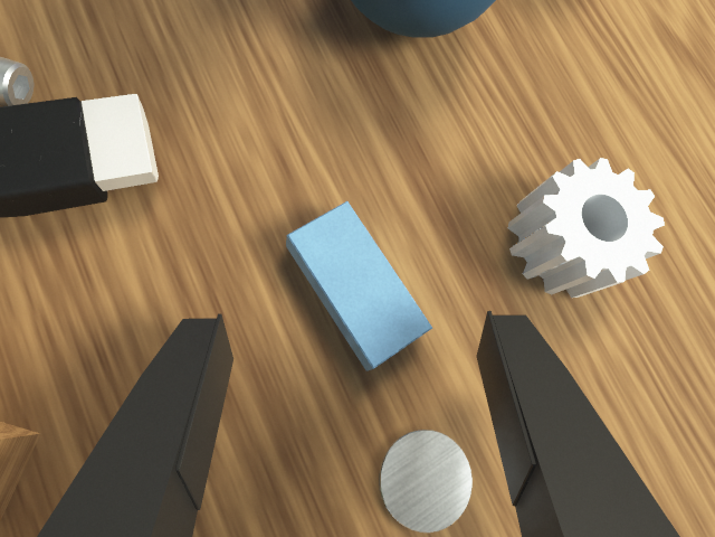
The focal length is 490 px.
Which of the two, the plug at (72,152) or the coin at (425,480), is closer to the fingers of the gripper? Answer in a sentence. The coin is the closer one.
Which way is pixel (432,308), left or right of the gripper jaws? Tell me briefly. From what I can see, right.
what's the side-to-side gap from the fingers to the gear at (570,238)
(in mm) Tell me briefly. 58 millimeters right or so.
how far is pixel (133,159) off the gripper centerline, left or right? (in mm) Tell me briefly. Approximately 57 millimeters left.
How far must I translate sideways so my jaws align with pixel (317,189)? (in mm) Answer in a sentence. It comes to 11 millimeters left.
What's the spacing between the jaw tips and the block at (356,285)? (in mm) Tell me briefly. About 15 millimeters straight-line.
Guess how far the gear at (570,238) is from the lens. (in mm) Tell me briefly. Close to 132 millimeters.
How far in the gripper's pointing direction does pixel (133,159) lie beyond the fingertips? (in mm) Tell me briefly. Close to 35 millimeters.
